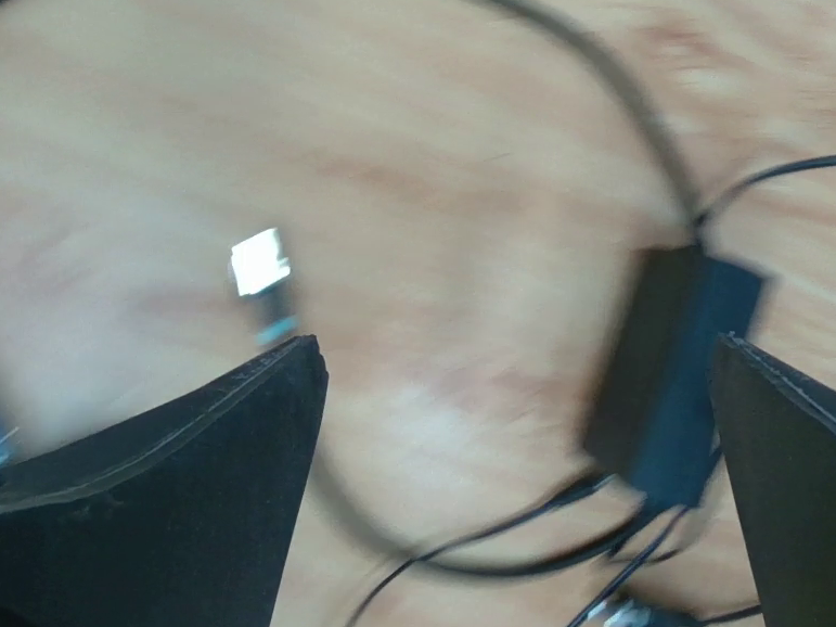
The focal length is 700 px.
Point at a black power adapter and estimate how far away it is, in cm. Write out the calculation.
Position in the image: (650, 424)
Opposite edges: (636, 488), (711, 257)
Span in pixels = √((711 - 636)² + (488 - 257)²) = 243 px
Actual span ≈ 10.0 cm
Distance = focal length · actual span / span in pixels = 700 · 10.0 / 243 = 28.8 cm
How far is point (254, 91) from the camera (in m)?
0.292
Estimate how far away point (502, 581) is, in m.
0.327
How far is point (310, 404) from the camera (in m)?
0.139
